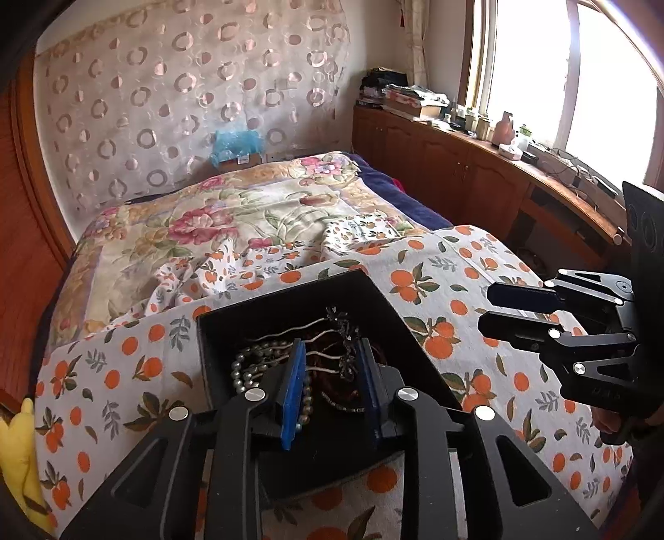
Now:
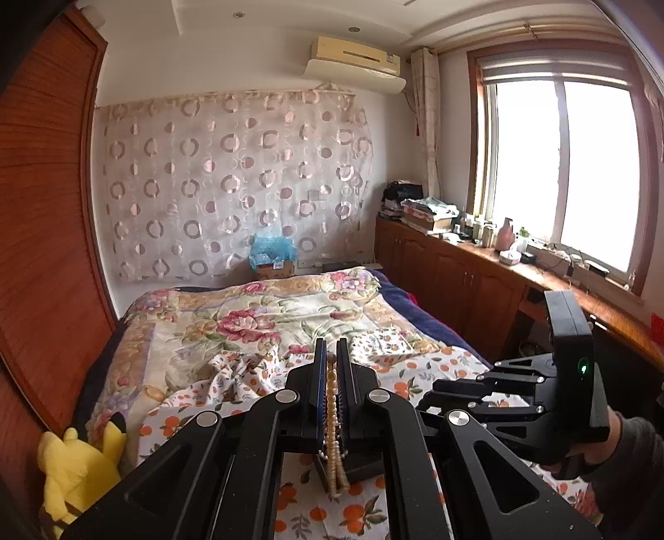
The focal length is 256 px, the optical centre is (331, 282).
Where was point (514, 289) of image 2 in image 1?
[516, 185]
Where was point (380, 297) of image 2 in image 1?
[360, 181]
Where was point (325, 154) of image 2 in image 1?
[293, 41]
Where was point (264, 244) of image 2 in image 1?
[226, 140]
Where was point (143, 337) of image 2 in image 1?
[89, 265]
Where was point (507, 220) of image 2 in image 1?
[506, 114]
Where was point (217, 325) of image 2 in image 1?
[168, 230]
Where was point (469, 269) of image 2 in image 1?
[463, 159]
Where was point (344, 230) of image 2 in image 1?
[317, 119]
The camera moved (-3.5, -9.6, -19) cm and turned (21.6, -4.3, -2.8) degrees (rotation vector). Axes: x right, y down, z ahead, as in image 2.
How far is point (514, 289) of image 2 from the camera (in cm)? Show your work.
Match in image 1: (516, 185)
Lens distortion: too large to triangulate
Depth ≈ 114.6 cm
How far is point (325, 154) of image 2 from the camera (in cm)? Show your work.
Match in image 1: (293, 41)
Lens distortion: too large to triangulate
Depth ≈ 190.3 cm
